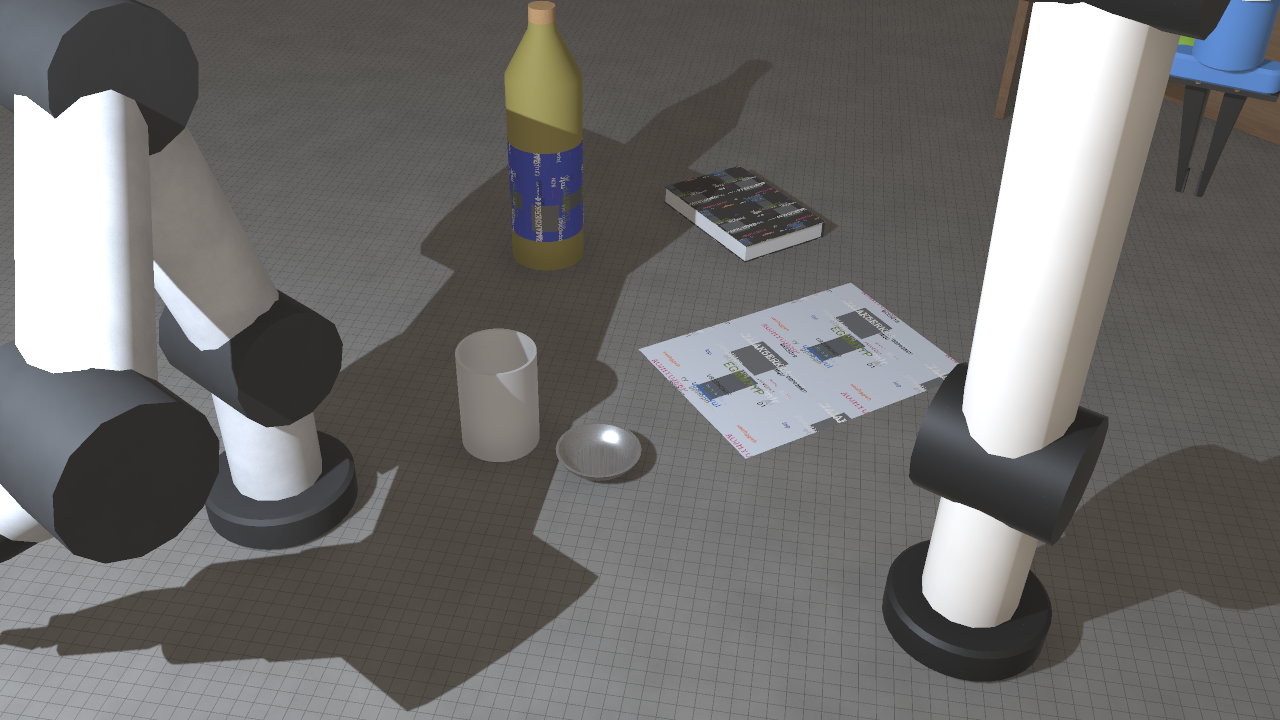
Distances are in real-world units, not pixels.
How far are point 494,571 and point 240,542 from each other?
225mm

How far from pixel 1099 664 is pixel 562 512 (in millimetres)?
473

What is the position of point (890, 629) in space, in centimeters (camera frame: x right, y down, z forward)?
(20.5, 22.1, 94.6)

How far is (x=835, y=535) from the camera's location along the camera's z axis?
104.5cm

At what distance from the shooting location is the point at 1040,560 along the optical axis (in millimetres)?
1025

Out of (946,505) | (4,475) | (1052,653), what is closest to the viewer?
(4,475)

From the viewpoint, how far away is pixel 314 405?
0.970 m

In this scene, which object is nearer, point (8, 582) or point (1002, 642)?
point (1002, 642)

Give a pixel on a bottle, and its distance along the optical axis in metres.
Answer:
(545, 146), 1.308 metres

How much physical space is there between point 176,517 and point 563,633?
35.9 centimetres

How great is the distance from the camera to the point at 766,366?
1.253 metres

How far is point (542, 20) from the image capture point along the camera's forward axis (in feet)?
4.111

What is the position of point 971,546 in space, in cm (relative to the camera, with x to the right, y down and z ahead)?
(25.0, 14.1, 87.0)

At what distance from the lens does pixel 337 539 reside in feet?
3.365

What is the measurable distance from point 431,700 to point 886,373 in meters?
0.611

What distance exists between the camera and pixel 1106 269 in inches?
27.66

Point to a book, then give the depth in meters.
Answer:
(743, 213), 1.485 meters

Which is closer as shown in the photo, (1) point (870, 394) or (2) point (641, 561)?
(2) point (641, 561)

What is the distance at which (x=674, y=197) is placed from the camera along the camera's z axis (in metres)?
1.530
